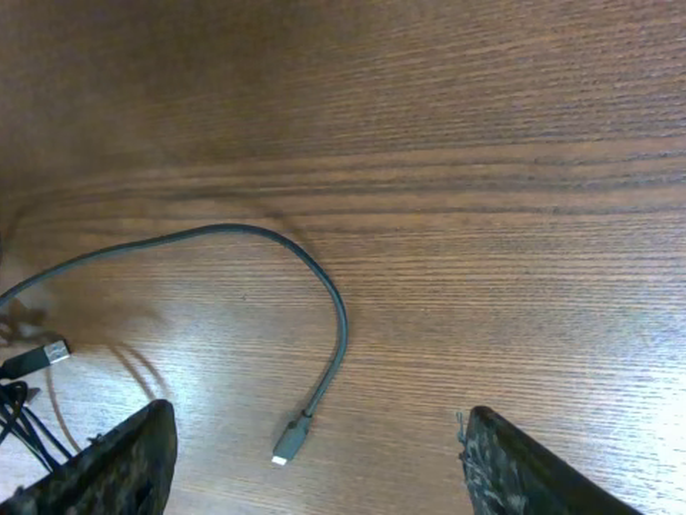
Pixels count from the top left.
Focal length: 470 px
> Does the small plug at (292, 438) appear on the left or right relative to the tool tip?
left
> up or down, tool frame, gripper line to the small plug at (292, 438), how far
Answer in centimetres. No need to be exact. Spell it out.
down: thirteen centimetres
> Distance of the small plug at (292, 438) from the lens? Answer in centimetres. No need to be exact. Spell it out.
twenty-six centimetres
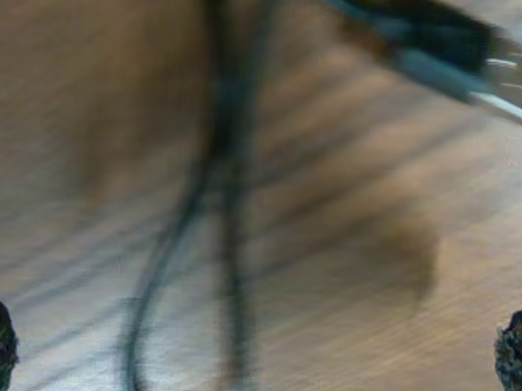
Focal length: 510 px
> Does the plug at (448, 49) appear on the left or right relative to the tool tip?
right
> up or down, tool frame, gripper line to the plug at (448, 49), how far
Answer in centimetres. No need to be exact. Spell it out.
up: five centimetres
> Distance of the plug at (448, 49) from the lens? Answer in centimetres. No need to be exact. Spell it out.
nine centimetres
